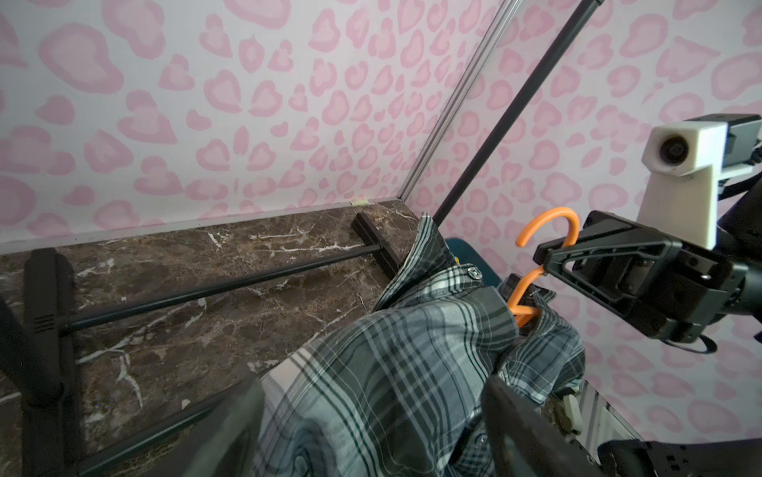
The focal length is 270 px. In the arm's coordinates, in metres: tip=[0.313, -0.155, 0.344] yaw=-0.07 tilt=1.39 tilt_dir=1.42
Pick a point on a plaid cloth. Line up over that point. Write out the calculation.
Plaid cloth: pixel (371, 398)
Where the gripper would land: below the picture
Error right in the picture ≈ 0.038 m
Error up in the picture ≈ 0.036 m
Picture right, in the arm's axes = (cos(yaw), sin(yaw)) = (cos(-0.07), sin(-0.07)) = (0.998, -0.070)
Picture up, in the arm's axes = (-sin(yaw), cos(yaw)) = (0.070, 0.998)
Move = error right × picture right + error up × picture up = 0.038 × (0.998, -0.070) + 0.036 × (0.070, 0.998) = (0.040, 0.033) m
Target = tip + move = (0.313, -0.155) + (0.040, 0.033) = (0.353, -0.122) m
Distance to move = √(0.040² + 0.033²) = 0.052 m
Lined up before moving (within 0.02 m)? 0.052 ≥ 0.02, so no
